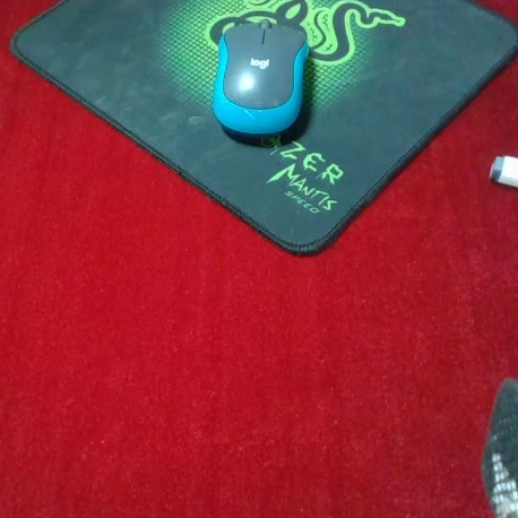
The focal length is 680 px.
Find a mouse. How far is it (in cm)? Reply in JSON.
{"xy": [261, 57], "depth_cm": 42.2}
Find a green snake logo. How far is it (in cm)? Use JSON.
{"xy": [327, 26], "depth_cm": 48.5}
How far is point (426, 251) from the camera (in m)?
0.395
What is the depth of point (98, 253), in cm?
40.3
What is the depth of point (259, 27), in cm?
43.9
